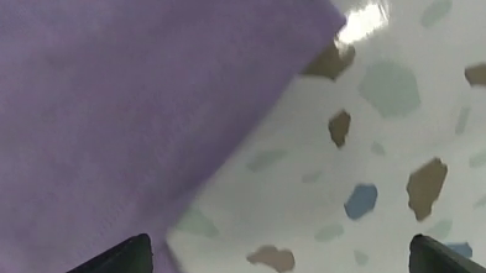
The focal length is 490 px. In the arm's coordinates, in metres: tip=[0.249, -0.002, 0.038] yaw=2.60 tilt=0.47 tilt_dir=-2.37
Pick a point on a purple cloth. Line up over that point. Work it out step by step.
Purple cloth: at (85, 41)
Where the gripper would land: (269, 203)
Error right in the image ≈ -0.054 m
Error up in the image ≈ 0.059 m
Image right, in the arm's axes = (cos(yaw), sin(yaw)) = (cos(2.60), sin(2.60)) = (-0.857, 0.516)
Image up, in the arm's axes = (-sin(yaw), cos(yaw)) = (-0.516, -0.857)
Move = error right · image right + error up · image up = -0.054 · (-0.857, 0.516) + 0.059 · (-0.516, -0.857) = (0.016, -0.078) m
New position = tip + move = (0.249, -0.002) + (0.016, -0.078) = (0.265, -0.080) m
Distance to move = √(0.016² + (-0.078)²) = 0.080 m
Already lined up (within 0.02 m)? 0.080 ≥ 0.02, so no
